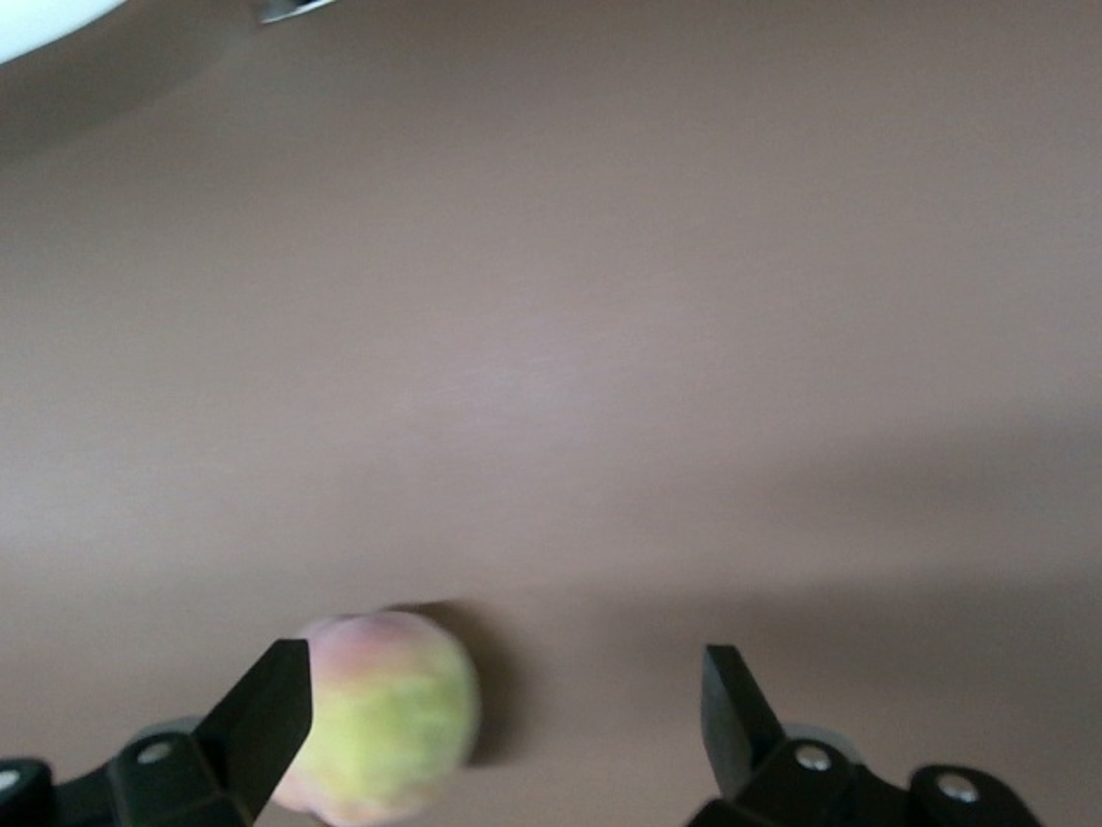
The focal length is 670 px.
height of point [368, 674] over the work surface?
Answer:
Its height is 2.5 inches.
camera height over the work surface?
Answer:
It's 10.4 inches up.
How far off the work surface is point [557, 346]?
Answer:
It's 0.0 inches up.
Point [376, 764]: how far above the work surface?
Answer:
Its height is 2.8 inches.
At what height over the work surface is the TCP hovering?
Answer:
The tips are 4.3 inches up.
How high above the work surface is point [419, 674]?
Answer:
Its height is 2.1 inches.
